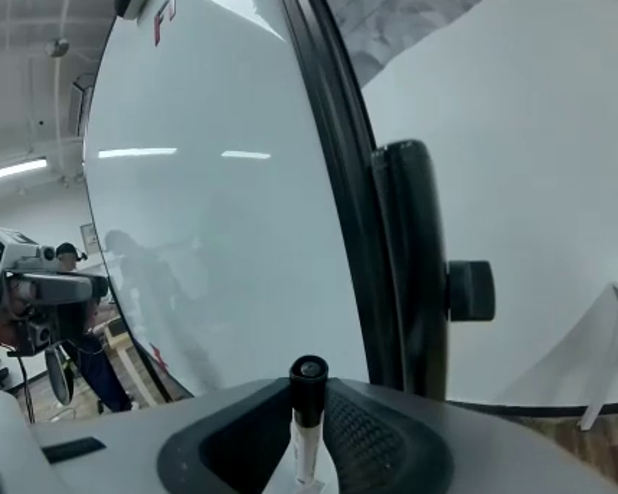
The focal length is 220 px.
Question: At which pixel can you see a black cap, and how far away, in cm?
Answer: (309, 378), 9.3 cm

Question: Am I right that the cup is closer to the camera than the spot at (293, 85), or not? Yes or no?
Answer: I'd need a view that shows the cup, and this one doesn't.

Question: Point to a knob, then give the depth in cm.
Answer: (471, 291), 6.9 cm

